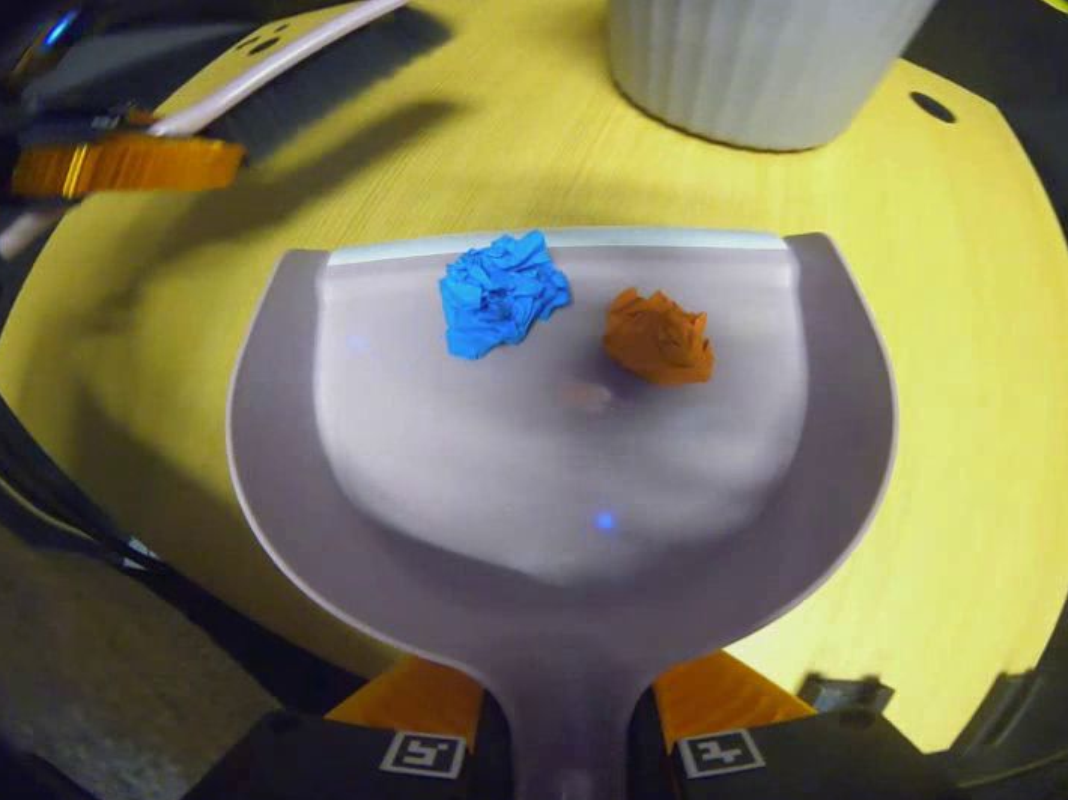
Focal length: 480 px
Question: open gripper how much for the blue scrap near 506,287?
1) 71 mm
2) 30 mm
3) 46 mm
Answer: 3

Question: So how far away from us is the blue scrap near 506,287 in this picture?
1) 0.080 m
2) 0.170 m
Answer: 2

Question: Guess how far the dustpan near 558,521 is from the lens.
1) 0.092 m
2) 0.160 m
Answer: 2

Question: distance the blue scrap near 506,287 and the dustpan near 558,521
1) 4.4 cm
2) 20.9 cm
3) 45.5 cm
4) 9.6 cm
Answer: 4

